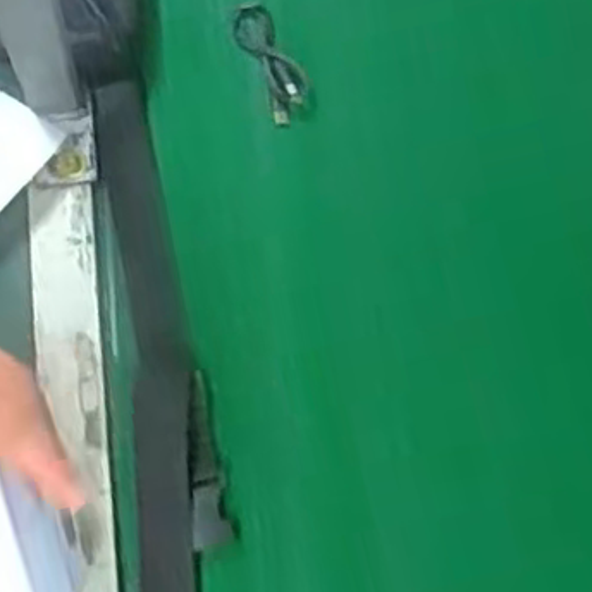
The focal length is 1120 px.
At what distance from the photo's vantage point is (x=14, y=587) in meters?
0.489

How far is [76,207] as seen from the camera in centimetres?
67.1

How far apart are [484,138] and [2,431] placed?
1.559ft

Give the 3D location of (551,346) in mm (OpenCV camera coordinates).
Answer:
(187, 34, 872)

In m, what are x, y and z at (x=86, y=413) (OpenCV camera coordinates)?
(-0.123, 0.068, 0.660)

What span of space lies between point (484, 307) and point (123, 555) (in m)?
0.347

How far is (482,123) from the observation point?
832mm

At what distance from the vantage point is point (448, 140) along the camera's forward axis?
836 mm

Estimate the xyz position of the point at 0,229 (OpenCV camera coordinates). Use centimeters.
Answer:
(-17.2, -3.8, 64.0)

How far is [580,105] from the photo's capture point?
824 mm

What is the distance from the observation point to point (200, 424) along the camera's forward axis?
0.666m

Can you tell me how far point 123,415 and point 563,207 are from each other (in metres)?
0.376

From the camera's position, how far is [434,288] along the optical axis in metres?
0.868

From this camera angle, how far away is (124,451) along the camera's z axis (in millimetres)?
665

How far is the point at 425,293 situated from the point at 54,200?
1.053 feet

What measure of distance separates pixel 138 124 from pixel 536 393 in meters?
0.383

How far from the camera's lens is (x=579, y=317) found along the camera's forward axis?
86.7 cm
